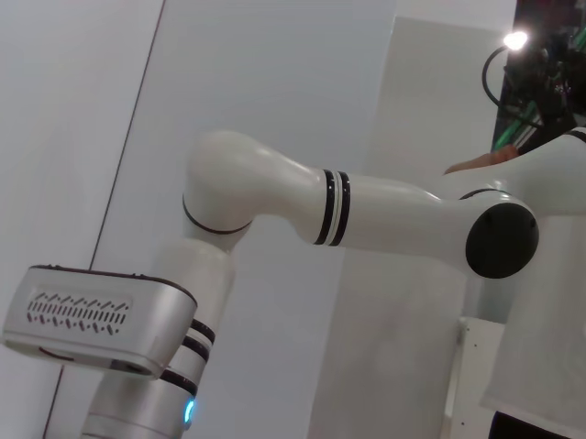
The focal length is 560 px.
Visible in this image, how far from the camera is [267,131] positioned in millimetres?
887

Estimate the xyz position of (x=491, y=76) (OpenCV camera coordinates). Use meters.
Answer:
(0.689, -0.499, 1.973)

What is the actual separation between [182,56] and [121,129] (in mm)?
160

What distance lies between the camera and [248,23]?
36.57 inches

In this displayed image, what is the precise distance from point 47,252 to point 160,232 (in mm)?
169

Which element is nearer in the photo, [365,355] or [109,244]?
[109,244]

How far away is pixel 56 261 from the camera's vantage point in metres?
0.763

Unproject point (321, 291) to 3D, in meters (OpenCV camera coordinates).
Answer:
(0.042, 0.108, 0.832)

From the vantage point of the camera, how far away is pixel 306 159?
877 mm

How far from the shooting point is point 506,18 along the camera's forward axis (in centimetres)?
201.7

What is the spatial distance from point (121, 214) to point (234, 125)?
224 mm

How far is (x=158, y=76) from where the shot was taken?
0.907 m

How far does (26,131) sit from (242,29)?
1.348 ft

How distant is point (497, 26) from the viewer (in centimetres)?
201.3

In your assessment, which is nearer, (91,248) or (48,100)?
(48,100)

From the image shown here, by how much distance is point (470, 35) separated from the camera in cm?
201.4

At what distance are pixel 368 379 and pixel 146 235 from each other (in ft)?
3.549

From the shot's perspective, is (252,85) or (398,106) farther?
(398,106)

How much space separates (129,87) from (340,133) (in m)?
0.336

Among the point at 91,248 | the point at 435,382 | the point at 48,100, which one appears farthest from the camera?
the point at 435,382

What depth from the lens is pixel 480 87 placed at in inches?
77.47

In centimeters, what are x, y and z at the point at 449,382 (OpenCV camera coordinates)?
(47.7, 49.8, 171.6)

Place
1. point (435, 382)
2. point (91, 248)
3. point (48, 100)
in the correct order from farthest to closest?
point (435, 382), point (91, 248), point (48, 100)
